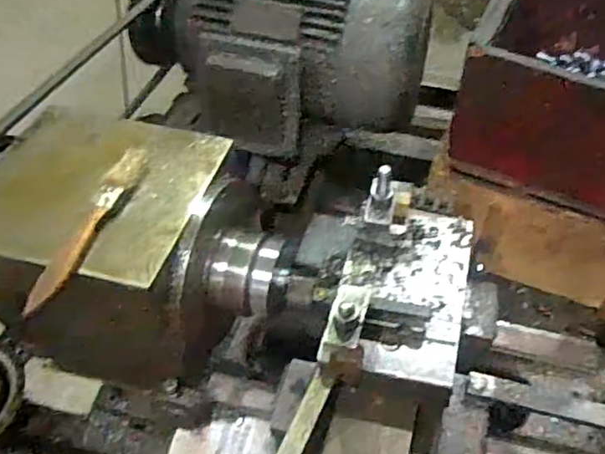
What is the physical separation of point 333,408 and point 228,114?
37.7 centimetres

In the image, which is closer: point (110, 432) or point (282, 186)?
point (110, 432)

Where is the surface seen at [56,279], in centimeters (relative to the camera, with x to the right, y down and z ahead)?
(-16.0, 3.4, 40.3)

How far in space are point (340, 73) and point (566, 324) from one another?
429 millimetres

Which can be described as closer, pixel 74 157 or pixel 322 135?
pixel 74 157

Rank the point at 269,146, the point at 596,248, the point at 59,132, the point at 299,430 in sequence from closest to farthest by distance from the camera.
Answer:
1. the point at 299,430
2. the point at 59,132
3. the point at 596,248
4. the point at 269,146

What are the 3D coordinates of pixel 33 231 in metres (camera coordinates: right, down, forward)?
(-0.230, 0.003, 0.531)

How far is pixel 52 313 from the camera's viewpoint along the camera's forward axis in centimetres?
65.5

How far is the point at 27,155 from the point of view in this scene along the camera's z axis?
0.53 metres

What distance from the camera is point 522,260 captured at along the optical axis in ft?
2.27

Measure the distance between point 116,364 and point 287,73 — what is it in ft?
1.24

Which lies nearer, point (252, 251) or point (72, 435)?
point (252, 251)

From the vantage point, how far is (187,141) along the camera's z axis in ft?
1.64

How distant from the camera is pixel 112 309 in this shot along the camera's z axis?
68.2 cm

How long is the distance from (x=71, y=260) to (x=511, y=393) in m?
0.37

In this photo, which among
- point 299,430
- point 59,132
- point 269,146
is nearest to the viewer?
point 299,430

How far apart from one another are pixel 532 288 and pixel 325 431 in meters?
0.38

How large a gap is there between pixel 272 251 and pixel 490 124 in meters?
0.28

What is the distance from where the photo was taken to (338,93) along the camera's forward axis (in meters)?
0.71

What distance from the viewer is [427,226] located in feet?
1.81

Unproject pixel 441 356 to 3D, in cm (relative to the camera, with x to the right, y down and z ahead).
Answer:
(11.7, 10.8, 47.0)

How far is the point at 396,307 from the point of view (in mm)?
476

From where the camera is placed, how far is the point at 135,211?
0.46 meters
